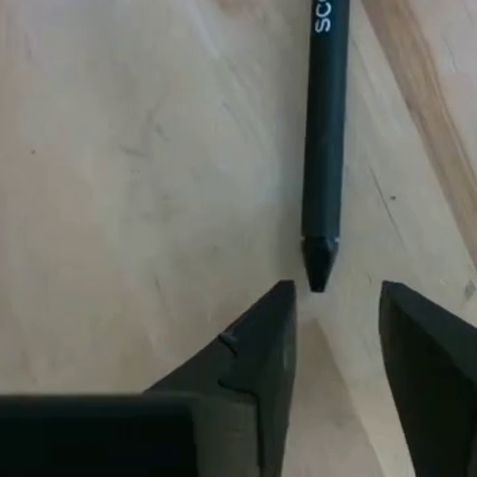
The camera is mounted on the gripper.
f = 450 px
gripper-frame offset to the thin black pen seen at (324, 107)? 0.5 cm left / 4.5 cm up / 1.8 cm forward.
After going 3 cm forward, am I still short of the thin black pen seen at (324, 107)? No.
